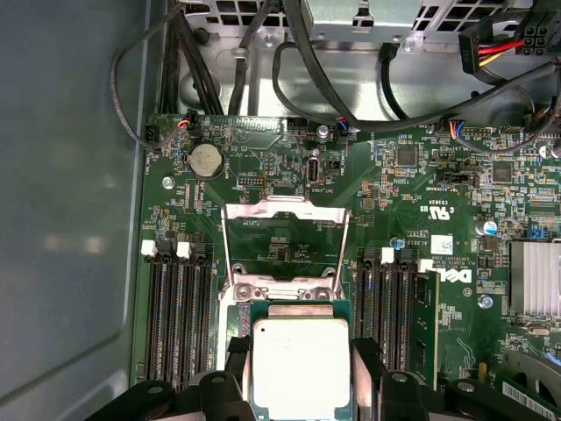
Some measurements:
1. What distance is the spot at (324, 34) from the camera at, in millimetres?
Around 142 mm.
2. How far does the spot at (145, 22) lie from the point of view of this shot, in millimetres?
Its depth is about 211 mm.
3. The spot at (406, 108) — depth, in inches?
Looks like 8.9 in.
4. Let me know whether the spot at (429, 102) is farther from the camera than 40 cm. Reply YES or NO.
NO.
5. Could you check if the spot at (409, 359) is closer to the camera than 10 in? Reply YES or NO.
YES.
